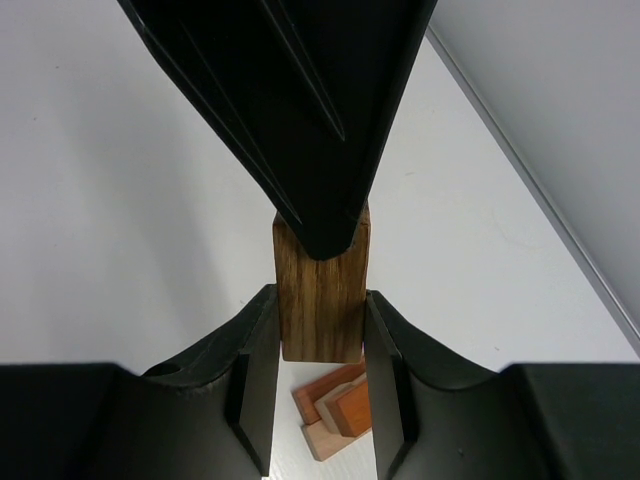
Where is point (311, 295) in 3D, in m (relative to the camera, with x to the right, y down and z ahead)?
(-0.005, 0.017, 0.129)

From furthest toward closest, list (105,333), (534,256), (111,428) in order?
(534,256), (105,333), (111,428)

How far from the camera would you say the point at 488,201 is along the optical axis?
20.73 inches

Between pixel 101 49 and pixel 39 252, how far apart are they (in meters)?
0.245

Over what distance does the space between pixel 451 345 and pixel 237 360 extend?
1.248ft

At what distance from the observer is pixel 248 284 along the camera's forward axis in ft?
1.239

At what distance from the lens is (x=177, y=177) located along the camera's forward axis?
39.9cm

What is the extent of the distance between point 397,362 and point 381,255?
0.360 m

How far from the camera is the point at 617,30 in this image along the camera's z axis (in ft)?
1.598

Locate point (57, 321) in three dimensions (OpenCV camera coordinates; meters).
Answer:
(-0.219, 0.062, 0.315)

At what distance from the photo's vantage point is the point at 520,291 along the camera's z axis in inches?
18.95

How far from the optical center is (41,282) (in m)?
0.323

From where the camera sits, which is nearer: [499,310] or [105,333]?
[105,333]

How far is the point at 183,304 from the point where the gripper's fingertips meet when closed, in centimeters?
24.1

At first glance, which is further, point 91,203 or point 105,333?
point 91,203

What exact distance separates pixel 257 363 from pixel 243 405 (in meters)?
0.016

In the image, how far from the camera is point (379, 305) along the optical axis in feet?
0.406

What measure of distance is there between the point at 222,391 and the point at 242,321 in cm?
4.5

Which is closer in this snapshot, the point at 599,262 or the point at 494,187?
the point at 494,187

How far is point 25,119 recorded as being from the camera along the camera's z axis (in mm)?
374

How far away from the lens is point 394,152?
0.509m

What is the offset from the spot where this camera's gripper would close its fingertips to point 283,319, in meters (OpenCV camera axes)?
(-0.012, 0.004, -0.015)

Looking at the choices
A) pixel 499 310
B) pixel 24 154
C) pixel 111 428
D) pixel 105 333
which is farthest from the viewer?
pixel 499 310

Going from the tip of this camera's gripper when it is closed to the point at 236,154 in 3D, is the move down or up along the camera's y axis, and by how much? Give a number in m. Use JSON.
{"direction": "up", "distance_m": 0.043}

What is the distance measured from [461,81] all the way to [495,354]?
0.453m

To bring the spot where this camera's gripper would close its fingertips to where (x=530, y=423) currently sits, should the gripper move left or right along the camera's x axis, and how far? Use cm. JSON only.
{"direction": "right", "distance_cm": 2.1}

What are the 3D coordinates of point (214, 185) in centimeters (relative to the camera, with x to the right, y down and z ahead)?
(-11.7, -6.2, 40.9)
